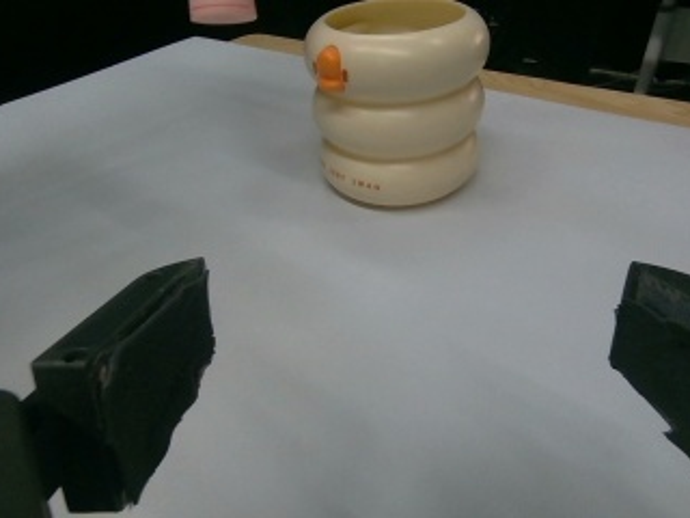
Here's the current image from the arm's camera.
**Question:** How far from the camera would you say pixel x=115, y=337 is?
**Answer:** 6.5 centimeters from the camera.

**Question:** Along the viewing direction, how far away is pixel x=236, y=298?
**Answer:** About 24.1 centimeters from the camera.

**Question:** Camera-wise, pixel x=537, y=458 or pixel x=281, y=396, which is closer?
**Answer:** Pixel x=537, y=458.

**Question:** Determine whether pixel x=613, y=491 is positioned at a distance of less than 20 centimeters from the camera.
**Answer:** Yep.

**Question:** Which of pixel x=387, y=443 and pixel x=160, y=113 is at the front, depth-wise?
**Answer:** Should be pixel x=387, y=443.

**Question:** Give an estimate of the distance between pixel x=115, y=337 and pixel x=613, y=491.
**Answer:** Around 16.2 centimeters, point to point.

**Question:** Find the real distance, not the image one, between pixel x=537, y=458 and pixel x=281, y=396.
**Answer:** It's about 10.0 centimeters.

